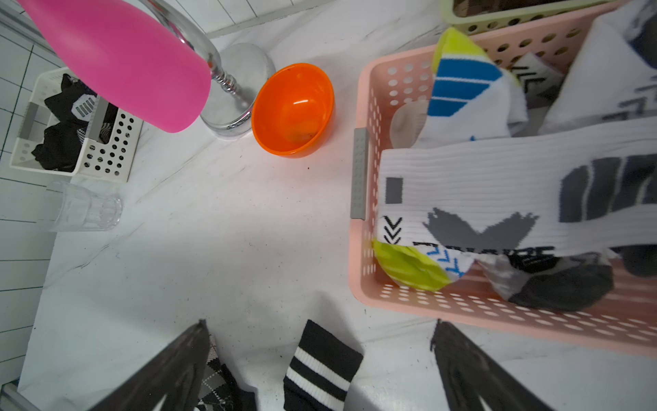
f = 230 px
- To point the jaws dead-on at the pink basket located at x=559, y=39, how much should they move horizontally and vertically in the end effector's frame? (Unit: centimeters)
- Shift 18.7 centimeters right and 11.6 centimeters up.
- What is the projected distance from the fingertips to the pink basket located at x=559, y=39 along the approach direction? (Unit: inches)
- I'd say 6.0 inches.
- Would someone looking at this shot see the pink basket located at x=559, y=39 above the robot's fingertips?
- Yes.
